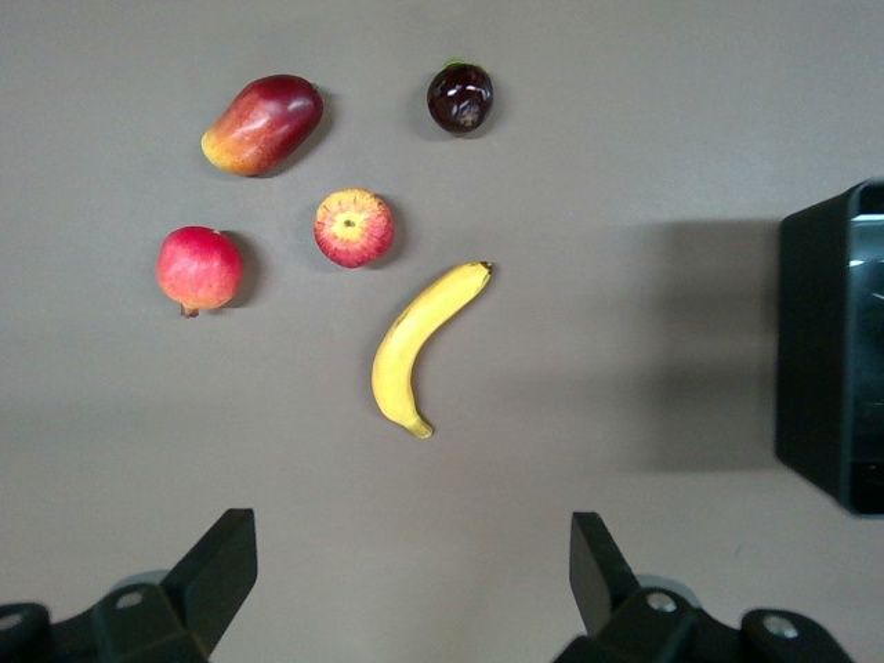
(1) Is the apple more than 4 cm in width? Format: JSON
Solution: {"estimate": true}
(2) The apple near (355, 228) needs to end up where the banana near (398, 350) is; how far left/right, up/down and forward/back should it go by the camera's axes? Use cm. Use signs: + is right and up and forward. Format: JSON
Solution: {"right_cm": 3.5, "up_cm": -11.0, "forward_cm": 4.1}
